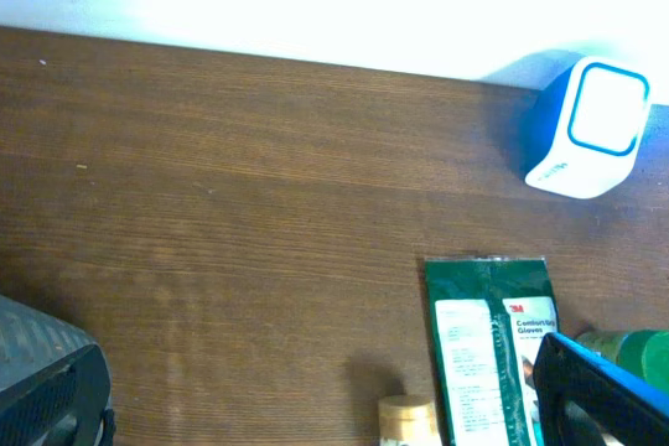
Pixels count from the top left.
If the camera image were flipped horizontally, on which side of the pale green packet at column 493, row 316 would the round green lid at column 662, row 354 appear, right or left? Answer: Left.
Would a gripper moving from the round green lid at column 662, row 354 to the pale green packet at column 493, row 316 need to go rightward in the frame? Answer: No.
